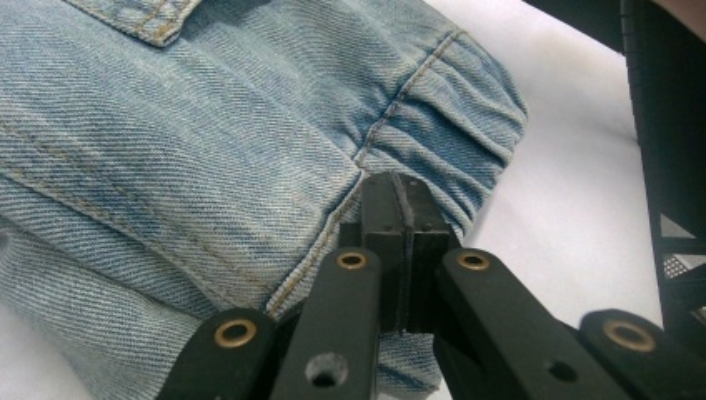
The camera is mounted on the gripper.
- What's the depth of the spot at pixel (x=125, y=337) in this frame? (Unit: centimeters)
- 8 cm
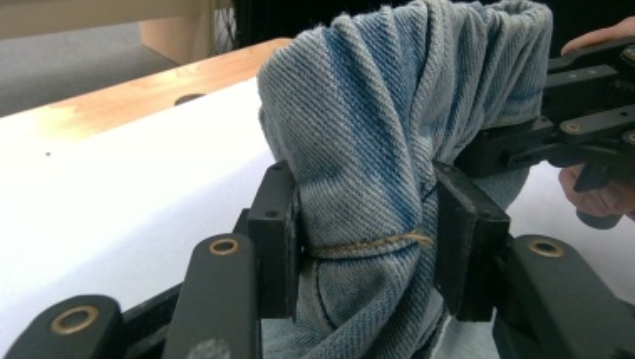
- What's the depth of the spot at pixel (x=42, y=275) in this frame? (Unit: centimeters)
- 19 cm
